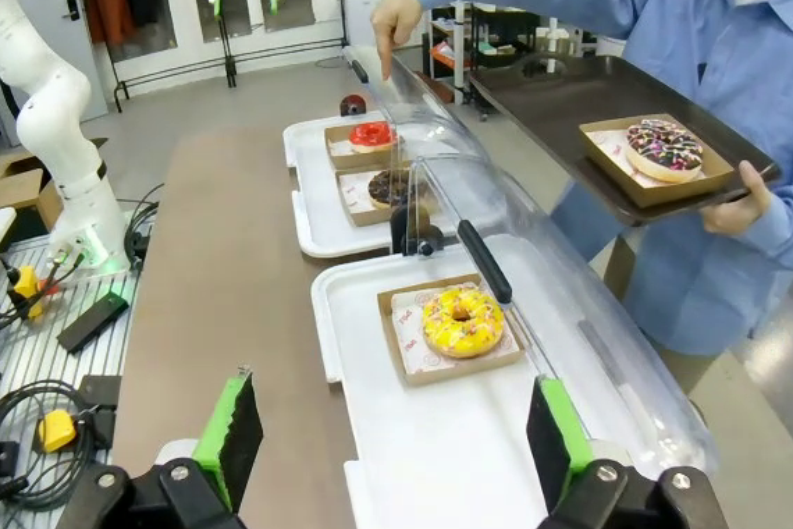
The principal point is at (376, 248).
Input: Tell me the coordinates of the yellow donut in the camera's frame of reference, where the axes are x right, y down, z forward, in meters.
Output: (0.095, 0.081, 0.563)
